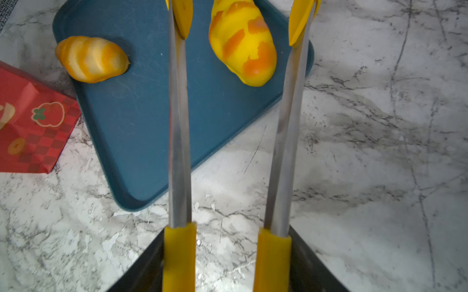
Would shifting the gripper slightly rightward, as seen by the camera, bring it nearer to the striped croissant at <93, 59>? No
Should a stitched panorama frame go on the right or left edge to reveal more space on the striped croissant's side of the gripper? Left
Suppose a fan blew on the dark blue tray at <124, 104> from the side that faces the centre of the picture. Which way would it get pushed, left or right? Left
